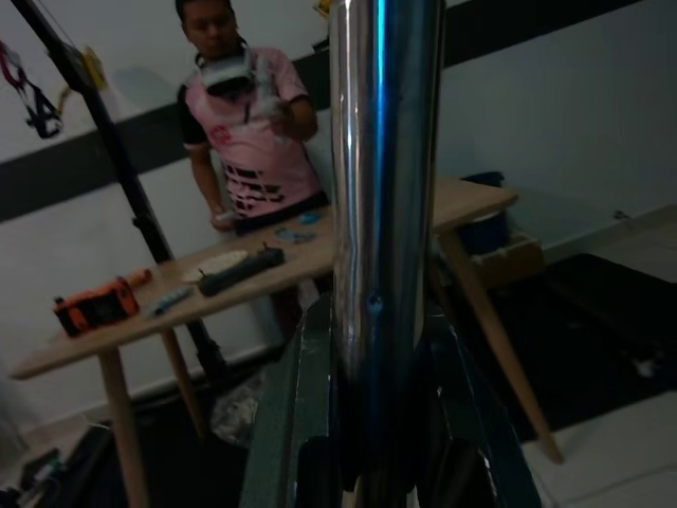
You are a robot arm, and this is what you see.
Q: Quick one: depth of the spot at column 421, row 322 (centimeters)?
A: Roughly 7.3 centimeters.
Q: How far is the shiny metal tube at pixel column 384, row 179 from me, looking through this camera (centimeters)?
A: I'd say 6.5 centimeters.
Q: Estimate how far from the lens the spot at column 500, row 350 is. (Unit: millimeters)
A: Roughly 907 millimeters from the viewpoint.
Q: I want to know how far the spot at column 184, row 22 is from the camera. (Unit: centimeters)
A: Close to 117.0 centimeters.
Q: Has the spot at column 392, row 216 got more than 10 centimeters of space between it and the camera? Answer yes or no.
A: no
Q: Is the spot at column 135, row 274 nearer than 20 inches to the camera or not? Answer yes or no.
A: no
